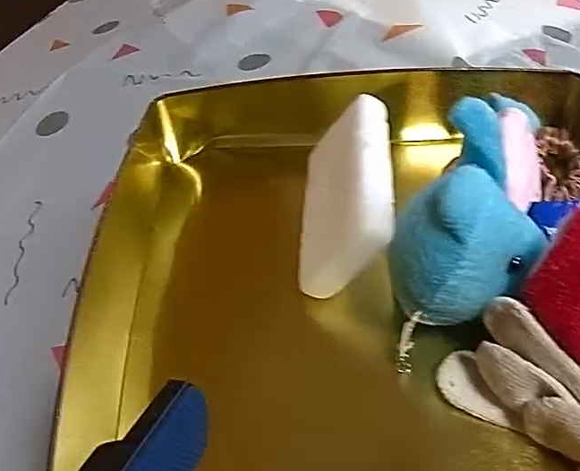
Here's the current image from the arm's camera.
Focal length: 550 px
I need the actual distance from the spot at (x=208, y=19) to the spot at (x=533, y=179), not the on-screen one. (Unit: mm)
Answer: 359 mm.
How far does the camera sit from the spot at (x=217, y=332)? (Unit: mm)
Answer: 262 mm.
How far away does the spot at (x=354, y=294) sit from the point where this was shot? (Unit: mm)
Answer: 267 mm.
